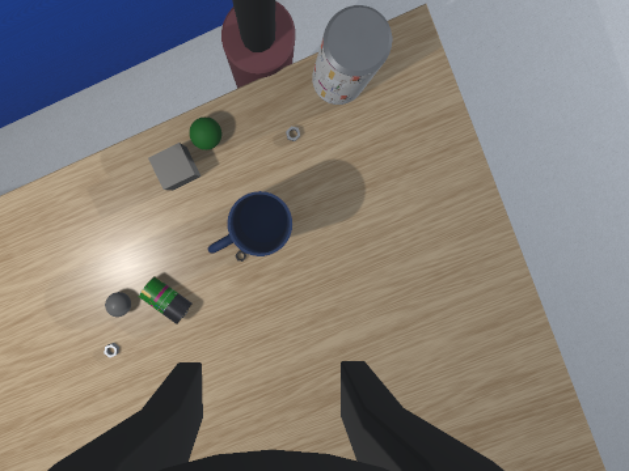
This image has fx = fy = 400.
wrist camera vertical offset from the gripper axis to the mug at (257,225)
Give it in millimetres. 42 up
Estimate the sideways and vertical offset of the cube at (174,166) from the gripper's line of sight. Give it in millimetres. 113 to the left and 113 up
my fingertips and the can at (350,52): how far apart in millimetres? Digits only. 347
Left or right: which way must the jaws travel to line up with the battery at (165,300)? left
